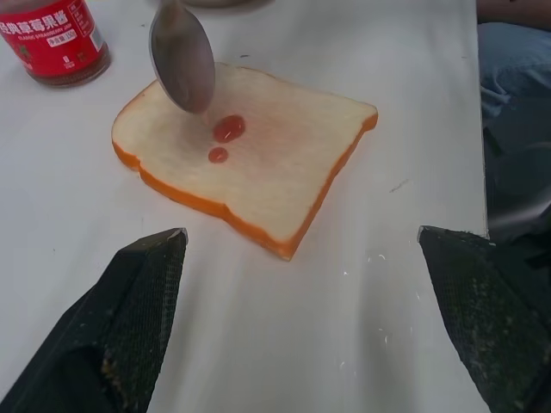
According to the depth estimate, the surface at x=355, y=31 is 280 mm from the camera.
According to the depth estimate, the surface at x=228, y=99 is 220 mm from the camera.
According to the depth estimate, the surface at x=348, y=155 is 198 mm from the camera.
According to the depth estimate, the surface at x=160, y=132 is 203 mm from the camera.
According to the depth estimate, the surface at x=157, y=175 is 183 mm from the camera.
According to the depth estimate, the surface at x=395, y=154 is 206 mm from the camera.
